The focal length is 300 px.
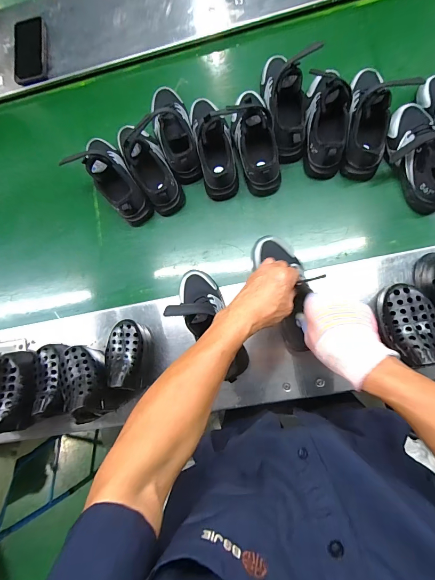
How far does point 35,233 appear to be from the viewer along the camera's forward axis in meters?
0.715

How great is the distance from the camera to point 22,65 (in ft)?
2.355

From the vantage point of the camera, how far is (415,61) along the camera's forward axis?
656 mm

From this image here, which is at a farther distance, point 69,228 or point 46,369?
point 69,228

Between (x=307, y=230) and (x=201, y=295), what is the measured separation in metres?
0.262

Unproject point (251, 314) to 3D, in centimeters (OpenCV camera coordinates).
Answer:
(4.4, 3.1, 38.1)

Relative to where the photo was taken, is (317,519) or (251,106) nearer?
(317,519)

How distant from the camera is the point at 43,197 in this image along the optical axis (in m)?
0.737

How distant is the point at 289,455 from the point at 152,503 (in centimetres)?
15.7

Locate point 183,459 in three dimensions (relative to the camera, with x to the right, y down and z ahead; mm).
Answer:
(-36, 178, 316)

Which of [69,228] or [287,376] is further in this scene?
[69,228]

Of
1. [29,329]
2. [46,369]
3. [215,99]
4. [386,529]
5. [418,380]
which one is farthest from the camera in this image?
[215,99]

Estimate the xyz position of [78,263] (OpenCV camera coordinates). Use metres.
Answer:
(-0.323, -0.061, 0.697)

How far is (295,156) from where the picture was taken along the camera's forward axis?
2.071 ft

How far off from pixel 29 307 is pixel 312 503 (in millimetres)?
684

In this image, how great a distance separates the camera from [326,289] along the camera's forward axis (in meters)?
0.579

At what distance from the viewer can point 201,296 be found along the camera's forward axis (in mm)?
574

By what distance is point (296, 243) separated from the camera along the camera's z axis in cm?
61.8

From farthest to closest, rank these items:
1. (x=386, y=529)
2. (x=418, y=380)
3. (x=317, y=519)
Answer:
(x=418, y=380), (x=317, y=519), (x=386, y=529)

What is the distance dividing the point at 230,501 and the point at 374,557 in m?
0.124

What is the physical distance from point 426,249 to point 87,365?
0.664 metres

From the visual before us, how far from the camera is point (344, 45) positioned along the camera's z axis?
2.219ft
